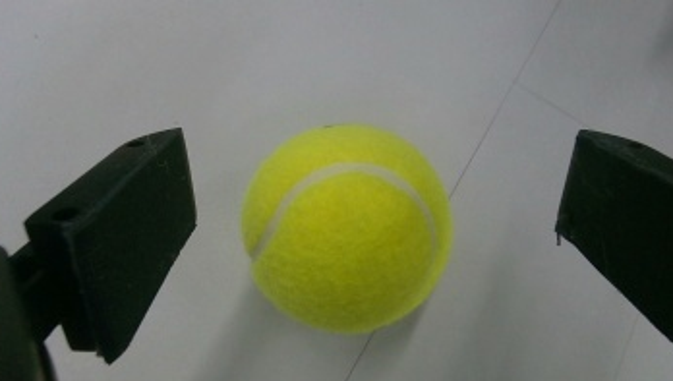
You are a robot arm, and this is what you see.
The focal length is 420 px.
Assess if point (207, 155) is at a larger distance from the camera than point (105, 176). Yes or no?
Yes.
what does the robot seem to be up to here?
it seems to be lining up its open jaws to grab a tennis ball.
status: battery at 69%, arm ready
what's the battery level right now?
the battery is at 69%.
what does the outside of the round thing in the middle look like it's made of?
it looks like it's covered in fuzzy felt.
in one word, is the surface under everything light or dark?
light
